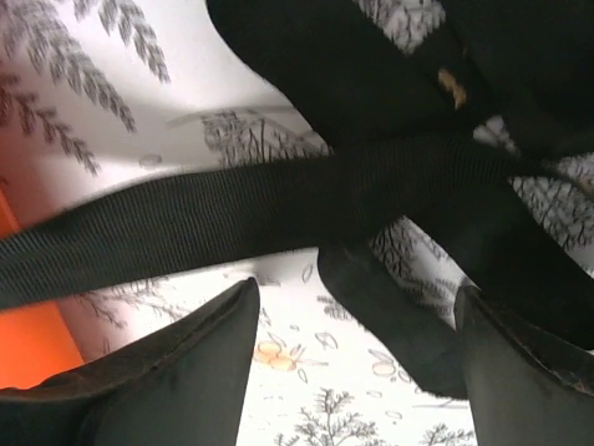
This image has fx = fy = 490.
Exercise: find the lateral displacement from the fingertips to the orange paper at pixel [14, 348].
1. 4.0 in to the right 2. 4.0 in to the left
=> 2.
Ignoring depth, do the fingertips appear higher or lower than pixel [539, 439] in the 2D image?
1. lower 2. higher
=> 2.
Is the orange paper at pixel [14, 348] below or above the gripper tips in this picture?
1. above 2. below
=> 2.
